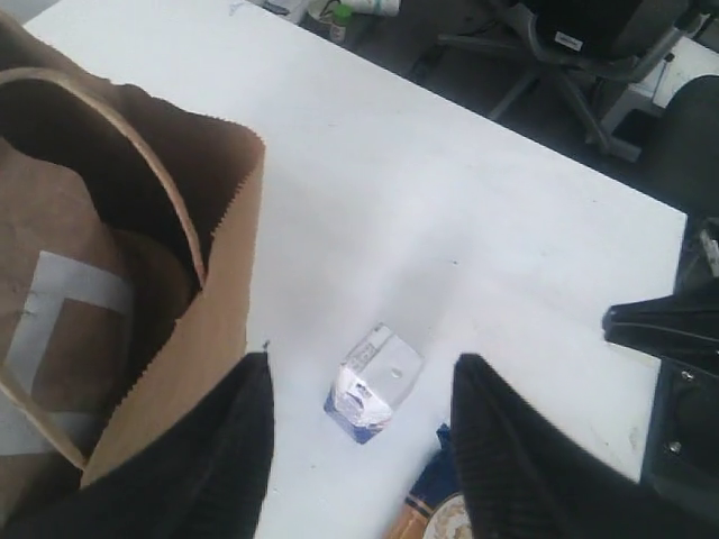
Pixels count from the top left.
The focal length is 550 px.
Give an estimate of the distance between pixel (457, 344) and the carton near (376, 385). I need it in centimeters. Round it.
16 cm
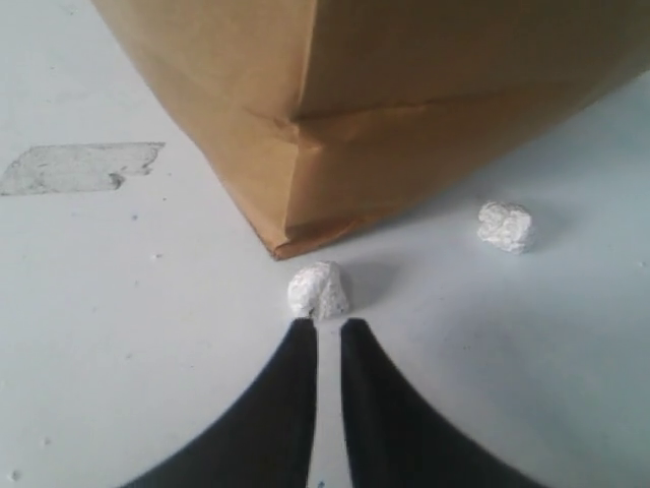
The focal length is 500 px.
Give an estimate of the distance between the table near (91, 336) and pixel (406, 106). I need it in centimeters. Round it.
11 cm
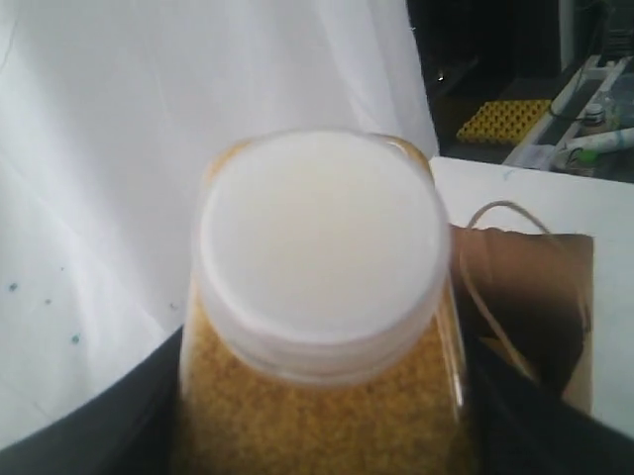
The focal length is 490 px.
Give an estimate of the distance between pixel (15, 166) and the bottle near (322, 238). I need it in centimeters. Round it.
54 cm
